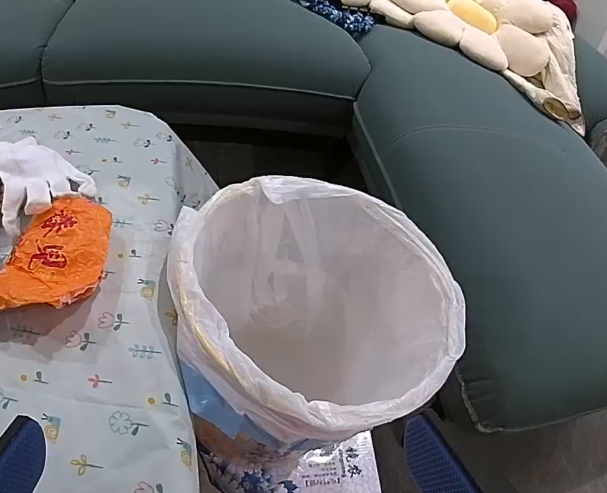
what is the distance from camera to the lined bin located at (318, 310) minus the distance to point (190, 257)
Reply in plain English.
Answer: by 8.2 in
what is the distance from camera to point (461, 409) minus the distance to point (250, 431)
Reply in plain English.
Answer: by 9.5 in
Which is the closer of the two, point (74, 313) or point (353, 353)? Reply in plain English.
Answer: Looks like point (74, 313).
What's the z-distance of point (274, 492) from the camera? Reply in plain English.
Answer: Somewhere near 18.6 in.
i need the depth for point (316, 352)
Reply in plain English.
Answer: Roughly 21.1 in.
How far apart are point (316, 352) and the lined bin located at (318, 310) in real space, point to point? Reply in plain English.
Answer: I'd say 2.1 in.
